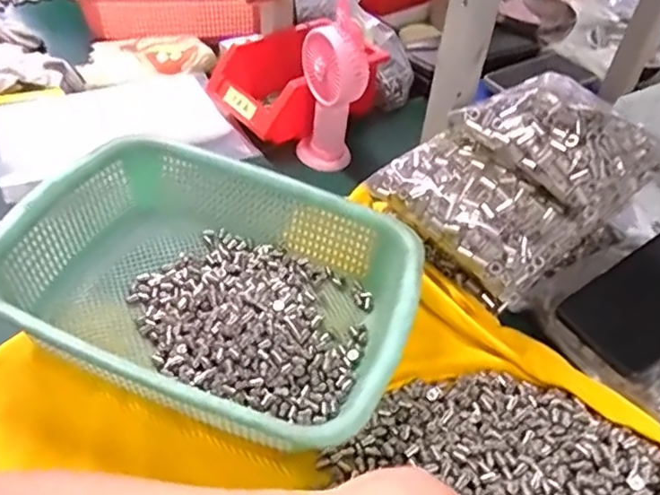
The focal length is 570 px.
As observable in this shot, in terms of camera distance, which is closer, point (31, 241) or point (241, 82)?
point (31, 241)

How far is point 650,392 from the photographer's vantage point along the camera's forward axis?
43.9 centimetres

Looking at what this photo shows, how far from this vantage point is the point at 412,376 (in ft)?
1.481

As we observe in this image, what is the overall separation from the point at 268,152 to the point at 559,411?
41.8 centimetres

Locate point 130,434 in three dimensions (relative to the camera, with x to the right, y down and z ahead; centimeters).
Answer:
(-13.9, 13.0, 40.1)

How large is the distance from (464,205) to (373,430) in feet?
0.608

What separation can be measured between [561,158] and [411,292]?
16.0 cm

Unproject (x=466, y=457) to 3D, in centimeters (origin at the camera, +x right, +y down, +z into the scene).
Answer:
(9.4, 14.5, 39.5)

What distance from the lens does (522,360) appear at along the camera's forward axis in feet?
1.512

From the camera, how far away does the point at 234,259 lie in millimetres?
506

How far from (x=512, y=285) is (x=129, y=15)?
0.650 meters

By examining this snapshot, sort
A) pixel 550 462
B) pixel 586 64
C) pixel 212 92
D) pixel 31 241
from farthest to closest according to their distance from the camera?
pixel 586 64 > pixel 212 92 > pixel 31 241 > pixel 550 462

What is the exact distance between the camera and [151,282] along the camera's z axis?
0.483 m

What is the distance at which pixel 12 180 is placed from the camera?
561 mm

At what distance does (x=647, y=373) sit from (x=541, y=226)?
14.1cm

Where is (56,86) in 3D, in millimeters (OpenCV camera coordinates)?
(-344, -202, 723)

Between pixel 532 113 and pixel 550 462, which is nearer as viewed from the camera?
pixel 550 462

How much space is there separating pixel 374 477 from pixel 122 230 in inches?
13.20

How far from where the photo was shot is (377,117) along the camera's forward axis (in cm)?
73.3

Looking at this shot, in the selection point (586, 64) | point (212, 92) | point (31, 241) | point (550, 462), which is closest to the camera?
point (550, 462)

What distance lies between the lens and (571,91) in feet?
1.633

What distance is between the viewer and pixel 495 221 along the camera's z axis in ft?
1.468
